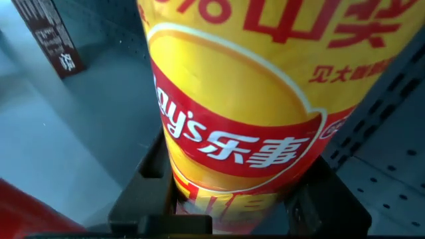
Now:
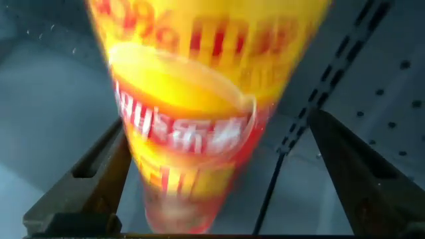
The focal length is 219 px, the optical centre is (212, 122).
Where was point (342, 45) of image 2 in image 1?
[395, 81]
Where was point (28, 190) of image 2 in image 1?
[95, 168]
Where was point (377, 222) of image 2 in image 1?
on the gripper
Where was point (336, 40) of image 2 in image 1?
[388, 75]
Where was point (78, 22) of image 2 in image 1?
hidden
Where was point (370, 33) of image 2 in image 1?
out of view
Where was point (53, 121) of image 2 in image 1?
[119, 114]
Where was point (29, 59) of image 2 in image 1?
[109, 60]
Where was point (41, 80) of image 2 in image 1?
[115, 78]
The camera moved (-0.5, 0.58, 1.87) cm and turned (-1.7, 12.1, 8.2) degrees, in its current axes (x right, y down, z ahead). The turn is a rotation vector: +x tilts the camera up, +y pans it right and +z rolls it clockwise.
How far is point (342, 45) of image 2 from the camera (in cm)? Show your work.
Same point in image 1: (395, 81)
Lens distortion: small
With the camera's turn undone = (395, 81) rotated by (1.7, -12.1, -8.2) degrees = (322, 61)
Disparity in x = 322 − 342 = -20 px
Pixels from centre = 322 − 212 = 110 px
Depth = (focal length × move right − pixels from centre × move ahead) ÷ disparity = (219 × (-0.5) − 110 × 1.87) ÷ (-20) = (-109.5 − 205.7) ÷ (-20) = -315.2 ÷ (-20) = 15.8 cm
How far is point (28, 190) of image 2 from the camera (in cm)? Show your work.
Same point in image 1: (95, 168)
Lens distortion: small
With the camera's turn undone = (95, 168) rotated by (1.7, -12.1, -8.2) degrees = (37, 190)
Disparity in x = 37 − 28 = 9 px, too small to triangulate
Depth by eye ≈ 21.9 cm
